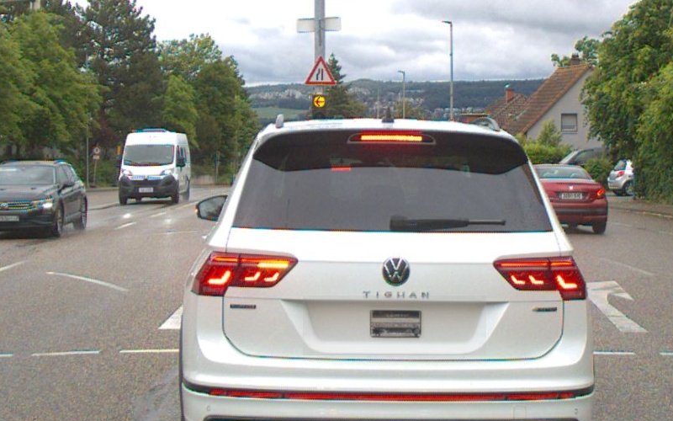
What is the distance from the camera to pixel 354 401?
528 centimetres

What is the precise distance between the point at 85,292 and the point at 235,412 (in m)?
10.4

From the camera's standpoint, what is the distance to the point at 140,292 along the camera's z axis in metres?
15.3

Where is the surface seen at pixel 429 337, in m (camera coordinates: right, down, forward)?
(0.38, 0.49, 5.52)

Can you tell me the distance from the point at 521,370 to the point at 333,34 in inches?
1197

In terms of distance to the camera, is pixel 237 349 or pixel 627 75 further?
pixel 627 75

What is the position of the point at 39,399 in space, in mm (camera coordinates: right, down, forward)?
(-1865, 1125, 8632)

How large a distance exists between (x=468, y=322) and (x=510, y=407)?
353 millimetres

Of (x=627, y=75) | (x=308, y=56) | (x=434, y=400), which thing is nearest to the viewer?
(x=434, y=400)

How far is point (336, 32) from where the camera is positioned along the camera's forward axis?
3533 centimetres

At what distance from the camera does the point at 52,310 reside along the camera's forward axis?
13.5 metres

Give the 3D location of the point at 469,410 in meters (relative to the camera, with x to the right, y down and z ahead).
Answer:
(0.52, 0.74, 5.32)

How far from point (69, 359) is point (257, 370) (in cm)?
527

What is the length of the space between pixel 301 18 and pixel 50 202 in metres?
10.7

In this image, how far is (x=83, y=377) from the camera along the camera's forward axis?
956 centimetres

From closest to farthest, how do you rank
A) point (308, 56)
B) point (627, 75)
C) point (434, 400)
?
point (434, 400)
point (308, 56)
point (627, 75)

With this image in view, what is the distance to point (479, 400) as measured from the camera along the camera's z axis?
17.6 feet

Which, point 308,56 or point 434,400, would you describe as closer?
point 434,400

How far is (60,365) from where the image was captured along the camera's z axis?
1016 cm

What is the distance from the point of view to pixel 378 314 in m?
5.36

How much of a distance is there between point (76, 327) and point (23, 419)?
4.47 metres

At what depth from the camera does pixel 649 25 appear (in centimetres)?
4727
